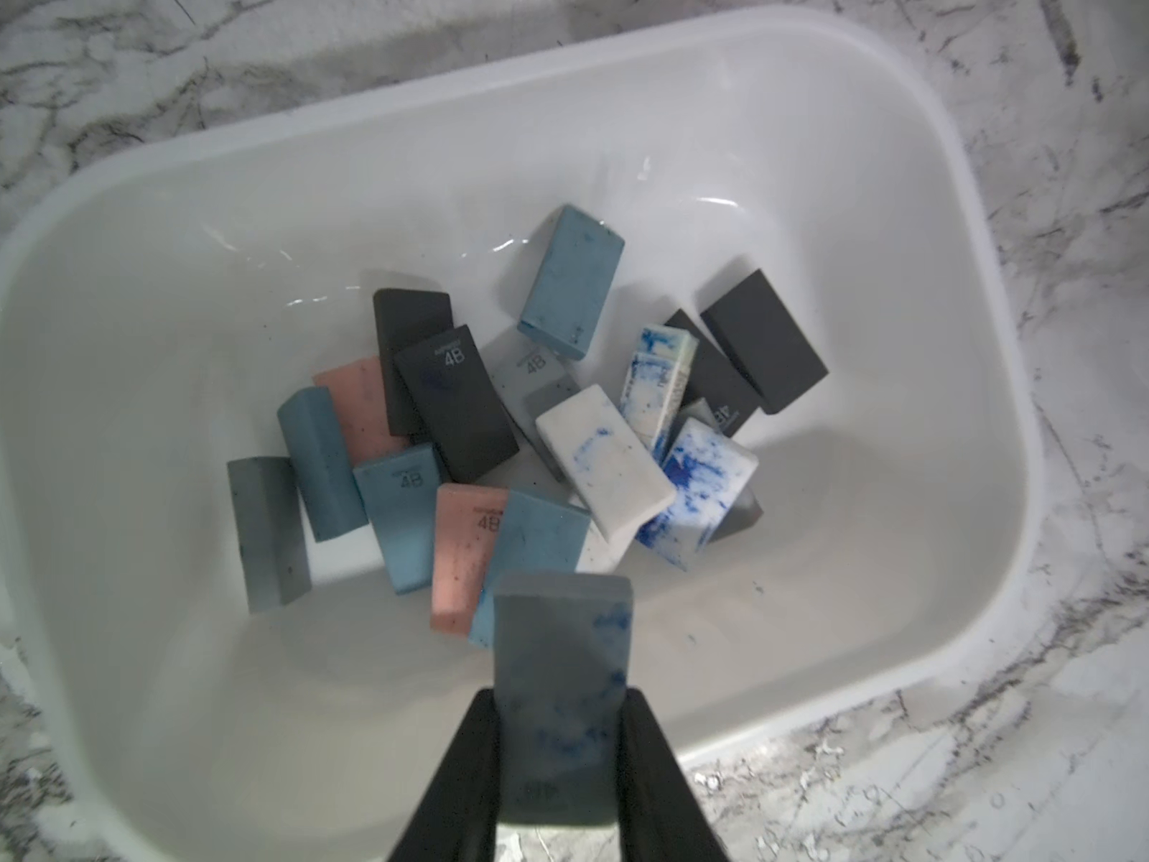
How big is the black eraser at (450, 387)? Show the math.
Actual size ≈ 4.3 cm
Opposite edges: (428, 338), (487, 471)
Apparent size = √((487 − 428)² + (471 − 338)²) = 145 px
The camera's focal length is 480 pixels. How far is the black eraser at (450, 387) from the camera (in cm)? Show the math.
Depth = focal length × actual size / apparent size = 480 × 4.3 / 145 = 14.2 cm
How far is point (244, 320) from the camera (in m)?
0.15
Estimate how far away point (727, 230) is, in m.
0.17
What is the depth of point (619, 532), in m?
0.14
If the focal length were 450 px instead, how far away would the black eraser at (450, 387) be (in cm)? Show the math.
Depth = focal length × actual size / apparent size = 450 × 4.3 / 145 = 13.3 cm
